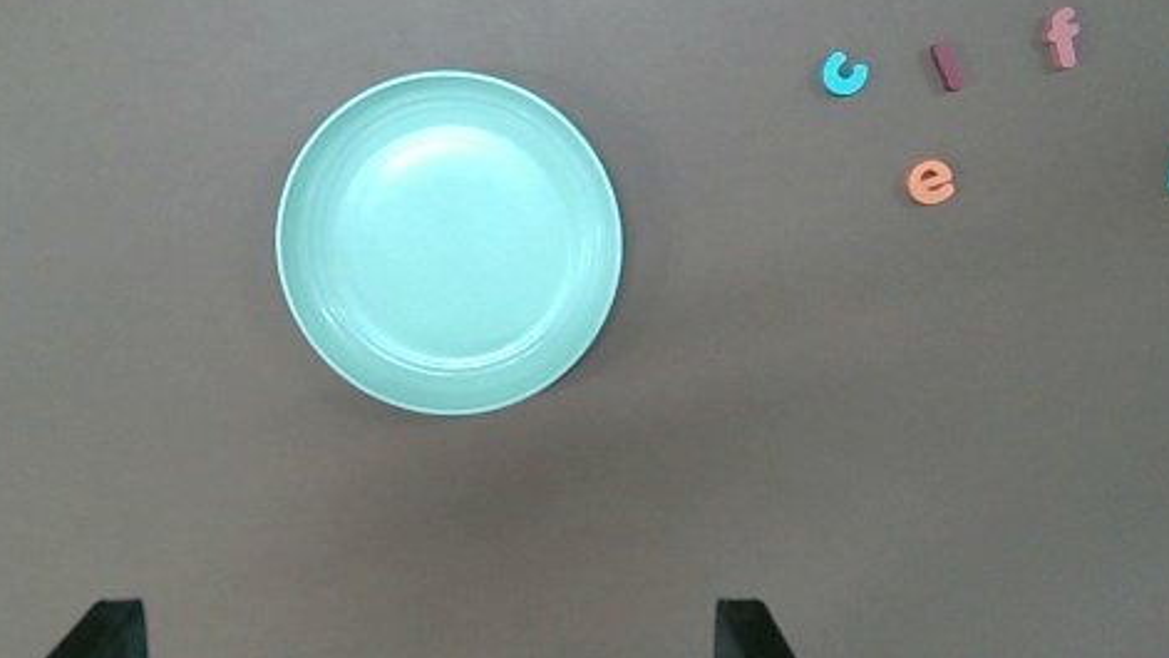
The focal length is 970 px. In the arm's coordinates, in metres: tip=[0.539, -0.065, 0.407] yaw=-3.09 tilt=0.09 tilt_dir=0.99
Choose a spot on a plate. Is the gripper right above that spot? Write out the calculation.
Plate: pixel (450, 239)
Spot straight below the gripper: (515, 249)
Offset right in the picture ≈ -0.038 m
Offset up in the picture ≈ 0.006 m
Picture right, in the arm's axes = (cos(yaw), sin(yaw)) = (cos(-3.09), sin(-3.09)) = (-0.999, -0.052)
Picture up, in the arm's axes = (-sin(yaw), cos(yaw)) = (0.052, -0.999)
Move = offset right · picture right + offset up · picture up = -0.038 · (-0.999, -0.052) + 0.006 · (0.052, -0.999) = (0.038, -0.004) m
Target = tip + move = (0.539, -0.065) + (0.038, -0.004) = (0.577, -0.069) m
Length of the move = √(0.038² + (-0.004)²) = 0.038 m
Lined up (within 0.02 m)? 0.038 ≥ 0.02, so no
